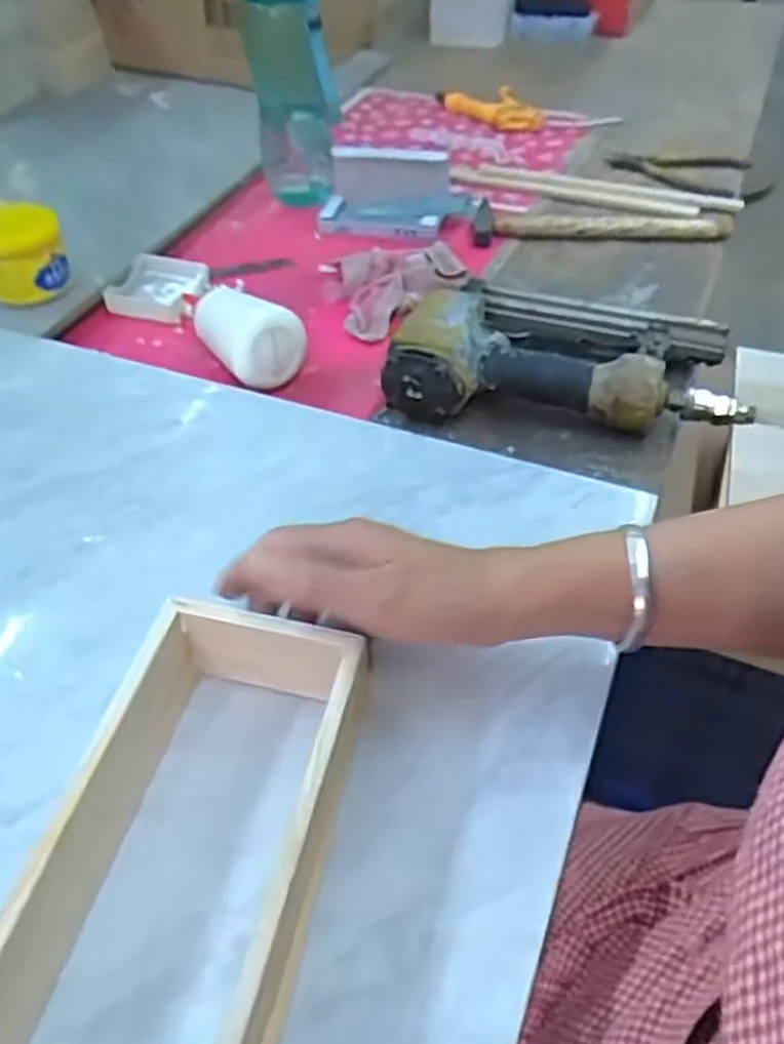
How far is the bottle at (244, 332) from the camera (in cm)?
62.4
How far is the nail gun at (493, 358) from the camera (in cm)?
58.8
